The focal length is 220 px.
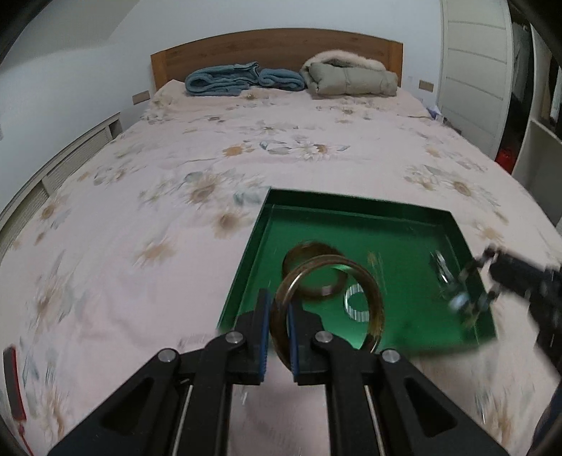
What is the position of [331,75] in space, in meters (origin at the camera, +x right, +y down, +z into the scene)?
(0.259, -0.786, 0.908)

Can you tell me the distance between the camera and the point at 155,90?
1.273 metres

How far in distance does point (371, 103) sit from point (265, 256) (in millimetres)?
1076

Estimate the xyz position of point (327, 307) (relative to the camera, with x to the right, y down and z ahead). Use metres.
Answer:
(0.049, 0.082, 0.216)

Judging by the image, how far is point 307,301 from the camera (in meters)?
0.221

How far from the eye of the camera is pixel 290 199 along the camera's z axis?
328 millimetres

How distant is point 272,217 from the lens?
323mm

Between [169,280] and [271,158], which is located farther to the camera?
[271,158]

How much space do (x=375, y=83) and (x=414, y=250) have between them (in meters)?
1.091

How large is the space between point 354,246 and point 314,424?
21.5cm

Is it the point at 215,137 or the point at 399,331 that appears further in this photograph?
the point at 215,137

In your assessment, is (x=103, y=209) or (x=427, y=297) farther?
(x=103, y=209)

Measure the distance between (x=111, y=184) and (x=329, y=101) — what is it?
98.9 cm

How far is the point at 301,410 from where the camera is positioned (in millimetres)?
139

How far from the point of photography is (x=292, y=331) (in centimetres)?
8.5

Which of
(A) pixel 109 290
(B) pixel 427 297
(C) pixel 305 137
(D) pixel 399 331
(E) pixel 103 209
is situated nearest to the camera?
(D) pixel 399 331

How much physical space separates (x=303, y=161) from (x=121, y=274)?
1.312 feet

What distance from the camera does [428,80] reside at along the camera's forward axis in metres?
1.241

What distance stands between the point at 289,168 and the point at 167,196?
9.86 inches

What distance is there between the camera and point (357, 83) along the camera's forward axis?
915 millimetres

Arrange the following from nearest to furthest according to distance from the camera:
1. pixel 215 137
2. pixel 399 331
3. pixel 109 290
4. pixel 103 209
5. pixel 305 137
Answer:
pixel 399 331 < pixel 109 290 < pixel 103 209 < pixel 305 137 < pixel 215 137

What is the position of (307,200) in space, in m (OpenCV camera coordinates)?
(0.039, -0.041, 0.324)

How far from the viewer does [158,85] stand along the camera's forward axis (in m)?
1.203
